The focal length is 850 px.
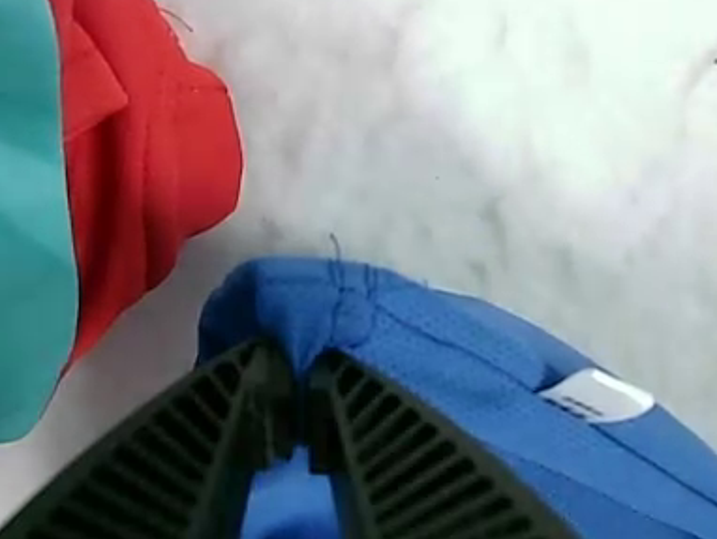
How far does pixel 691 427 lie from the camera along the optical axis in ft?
0.768

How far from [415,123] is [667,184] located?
0.201ft

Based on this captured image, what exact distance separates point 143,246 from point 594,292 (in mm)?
111

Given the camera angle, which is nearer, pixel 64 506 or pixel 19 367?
pixel 64 506

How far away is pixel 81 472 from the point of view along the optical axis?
9.8 cm

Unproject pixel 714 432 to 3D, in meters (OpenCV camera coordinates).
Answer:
(0.097, 0.044, 0.236)

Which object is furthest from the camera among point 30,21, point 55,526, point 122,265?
point 122,265

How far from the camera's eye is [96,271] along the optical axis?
0.173 m

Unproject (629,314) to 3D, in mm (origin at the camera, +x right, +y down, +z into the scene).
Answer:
(68, 11, 217)

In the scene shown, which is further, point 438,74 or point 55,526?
point 438,74

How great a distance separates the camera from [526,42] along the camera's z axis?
0.598ft

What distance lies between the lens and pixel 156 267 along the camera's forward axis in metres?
0.181

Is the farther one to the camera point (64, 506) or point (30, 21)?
point (30, 21)

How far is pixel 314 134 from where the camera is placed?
191mm

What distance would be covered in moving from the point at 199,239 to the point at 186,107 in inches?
1.66

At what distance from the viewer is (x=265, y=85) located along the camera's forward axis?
0.185 meters

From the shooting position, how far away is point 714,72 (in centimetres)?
18.7

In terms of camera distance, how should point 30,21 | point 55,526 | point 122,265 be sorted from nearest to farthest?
point 55,526
point 30,21
point 122,265

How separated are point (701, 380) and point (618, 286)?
0.126 feet

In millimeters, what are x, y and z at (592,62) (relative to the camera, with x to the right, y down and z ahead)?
(51, -45, 185)

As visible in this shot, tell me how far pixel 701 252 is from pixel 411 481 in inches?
5.40

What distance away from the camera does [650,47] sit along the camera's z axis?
18.4cm

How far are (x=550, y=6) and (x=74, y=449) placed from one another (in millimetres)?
167
